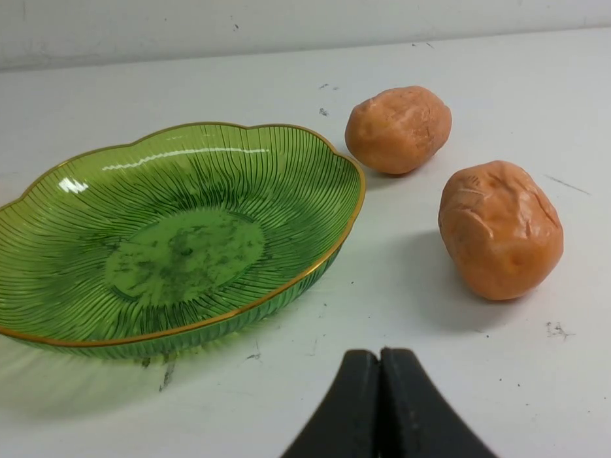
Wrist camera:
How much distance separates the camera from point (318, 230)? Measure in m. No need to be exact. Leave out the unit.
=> 0.37
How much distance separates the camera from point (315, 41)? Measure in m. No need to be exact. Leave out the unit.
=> 0.73
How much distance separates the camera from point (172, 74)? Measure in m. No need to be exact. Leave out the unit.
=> 0.71
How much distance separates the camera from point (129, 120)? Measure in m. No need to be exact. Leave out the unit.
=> 0.61
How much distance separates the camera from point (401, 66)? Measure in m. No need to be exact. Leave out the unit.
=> 0.64
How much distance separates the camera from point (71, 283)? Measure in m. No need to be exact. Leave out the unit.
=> 0.38
